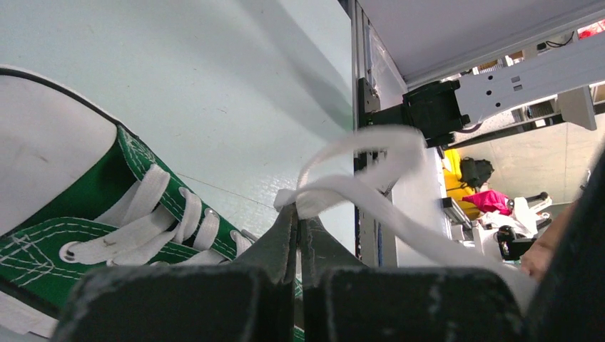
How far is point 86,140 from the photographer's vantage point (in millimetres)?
131

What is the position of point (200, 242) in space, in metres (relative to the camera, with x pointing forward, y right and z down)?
(0.146, -0.050, 0.034)

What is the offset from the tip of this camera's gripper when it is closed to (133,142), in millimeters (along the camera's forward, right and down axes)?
(1, -82, -32)

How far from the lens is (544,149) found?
3.77m

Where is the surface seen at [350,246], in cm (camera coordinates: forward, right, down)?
(38.4, 5.8, 9.3)

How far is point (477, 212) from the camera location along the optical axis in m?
2.44

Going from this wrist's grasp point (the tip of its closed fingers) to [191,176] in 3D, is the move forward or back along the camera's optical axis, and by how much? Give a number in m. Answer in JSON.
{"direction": "forward", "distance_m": 0.071}

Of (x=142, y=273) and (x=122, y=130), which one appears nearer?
(x=142, y=273)

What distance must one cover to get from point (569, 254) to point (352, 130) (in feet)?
1.33

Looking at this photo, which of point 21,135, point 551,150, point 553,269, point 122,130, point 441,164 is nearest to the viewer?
point 553,269

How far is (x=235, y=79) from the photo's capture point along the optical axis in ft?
0.93

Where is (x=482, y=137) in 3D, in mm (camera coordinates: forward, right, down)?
(3987, 2329, -453)

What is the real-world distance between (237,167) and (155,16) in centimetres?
12.9

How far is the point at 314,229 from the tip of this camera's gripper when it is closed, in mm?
44

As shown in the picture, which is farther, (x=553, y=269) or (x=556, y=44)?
(x=556, y=44)

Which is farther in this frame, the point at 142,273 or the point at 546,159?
the point at 546,159

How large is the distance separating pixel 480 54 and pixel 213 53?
699mm

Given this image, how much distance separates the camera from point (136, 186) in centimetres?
14.0

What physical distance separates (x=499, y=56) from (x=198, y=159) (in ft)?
2.51

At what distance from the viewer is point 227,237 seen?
0.518 ft

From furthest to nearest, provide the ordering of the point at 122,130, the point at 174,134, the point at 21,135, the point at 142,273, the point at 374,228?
1. the point at 374,228
2. the point at 174,134
3. the point at 122,130
4. the point at 21,135
5. the point at 142,273

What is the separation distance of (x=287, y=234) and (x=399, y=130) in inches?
15.43

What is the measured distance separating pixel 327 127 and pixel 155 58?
23.5cm

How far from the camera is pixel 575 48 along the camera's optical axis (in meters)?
0.32

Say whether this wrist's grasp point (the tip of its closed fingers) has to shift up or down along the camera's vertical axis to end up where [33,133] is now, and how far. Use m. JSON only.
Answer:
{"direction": "up", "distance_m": 0.033}

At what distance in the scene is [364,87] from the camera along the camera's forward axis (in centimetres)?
52.8

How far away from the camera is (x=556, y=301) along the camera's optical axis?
74mm
